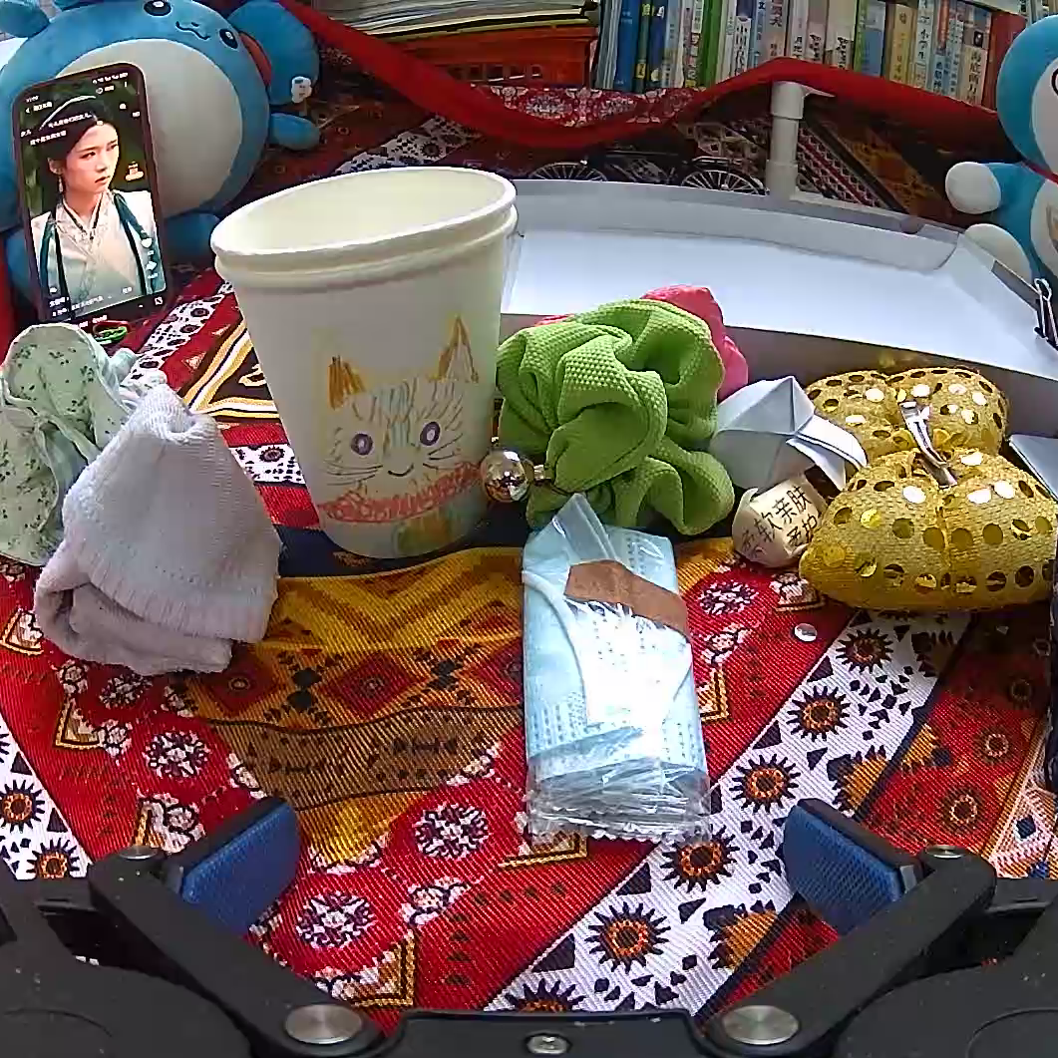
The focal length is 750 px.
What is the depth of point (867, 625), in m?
0.190
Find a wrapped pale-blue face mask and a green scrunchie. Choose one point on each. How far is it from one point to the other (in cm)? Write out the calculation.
Wrapped pale-blue face mask: pixel (612, 679), depth ≈ 16.2 cm
Green scrunchie: pixel (614, 420), depth ≈ 18.1 cm
Offset across the image ≈ 6.3 cm
Depth offset = 18.1 - 16.2 = 1.9 cm
Distance = √(offset across the image² + depth offset²) = √(6.3² + 1.9²) = 6.6 cm
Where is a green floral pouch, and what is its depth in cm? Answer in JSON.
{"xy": [37, 428], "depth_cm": 17.6}
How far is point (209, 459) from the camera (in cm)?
14.7
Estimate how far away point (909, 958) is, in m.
0.066
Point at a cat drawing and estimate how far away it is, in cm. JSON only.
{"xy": [398, 436], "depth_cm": 17.9}
